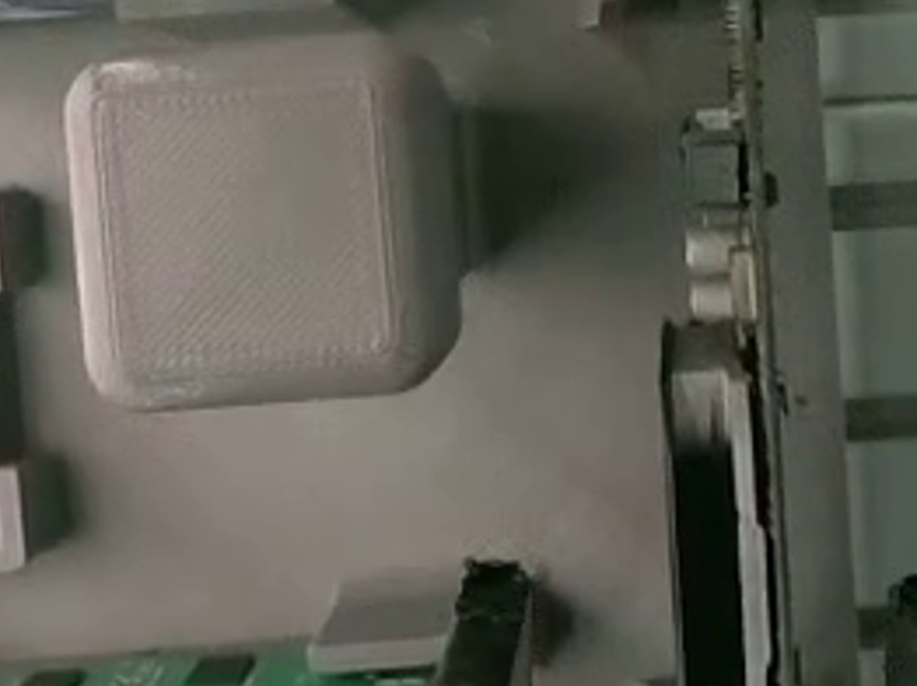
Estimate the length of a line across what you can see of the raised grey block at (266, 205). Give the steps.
Actual span ≈ 2.8 cm
Edge pixels: (254, 46), (281, 402)
Span in pixels = sqrt((281 - 254)^2 + (402 - 46)^2) = 357 px
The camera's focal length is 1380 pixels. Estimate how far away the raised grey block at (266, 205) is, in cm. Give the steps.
Depth = focal length * actual span / span in pixels = 1380 * 2.8 / 357 = 10.8 cm
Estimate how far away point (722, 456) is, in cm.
17.5
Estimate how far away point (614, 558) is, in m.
0.25
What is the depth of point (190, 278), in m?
0.11
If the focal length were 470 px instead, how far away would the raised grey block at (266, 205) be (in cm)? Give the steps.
Depth = focal length * actual span / span in pixels = 470 * 2.8 / 357 = 3.7 cm
